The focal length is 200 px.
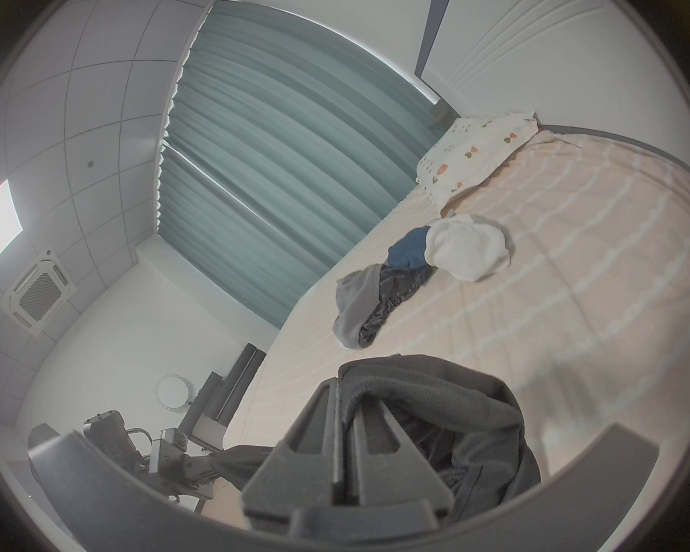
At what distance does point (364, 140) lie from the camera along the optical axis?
127.7cm

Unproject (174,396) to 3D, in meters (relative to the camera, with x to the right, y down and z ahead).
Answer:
(-2.336, 1.662, 1.845)

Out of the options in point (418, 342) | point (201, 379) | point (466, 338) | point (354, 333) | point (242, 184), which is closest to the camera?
point (466, 338)

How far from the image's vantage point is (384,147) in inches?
50.41

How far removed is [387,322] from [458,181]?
18.61 inches

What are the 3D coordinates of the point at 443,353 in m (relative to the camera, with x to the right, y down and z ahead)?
(0.165, 0.129, 0.293)

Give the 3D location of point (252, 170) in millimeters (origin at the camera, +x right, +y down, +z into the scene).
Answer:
(-854, -982, 1568)

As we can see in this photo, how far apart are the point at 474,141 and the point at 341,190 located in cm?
120.3

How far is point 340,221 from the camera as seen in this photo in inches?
67.86

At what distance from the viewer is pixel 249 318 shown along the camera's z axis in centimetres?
285.9

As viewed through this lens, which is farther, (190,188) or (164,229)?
(164,229)

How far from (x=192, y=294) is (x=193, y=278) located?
28.2 cm

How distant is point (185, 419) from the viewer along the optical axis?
1577 mm

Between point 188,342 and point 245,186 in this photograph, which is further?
point 188,342

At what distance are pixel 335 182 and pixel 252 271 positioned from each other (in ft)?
5.20

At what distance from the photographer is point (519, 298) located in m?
0.23

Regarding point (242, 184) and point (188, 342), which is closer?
point (242, 184)

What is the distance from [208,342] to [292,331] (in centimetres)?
216.1

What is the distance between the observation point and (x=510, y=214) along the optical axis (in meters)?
0.33

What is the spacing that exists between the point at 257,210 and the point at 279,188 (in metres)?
0.37

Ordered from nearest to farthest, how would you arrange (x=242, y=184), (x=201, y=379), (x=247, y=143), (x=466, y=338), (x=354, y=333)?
(x=466, y=338)
(x=354, y=333)
(x=247, y=143)
(x=242, y=184)
(x=201, y=379)

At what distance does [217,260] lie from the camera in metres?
2.42

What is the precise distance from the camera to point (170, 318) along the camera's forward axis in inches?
89.54
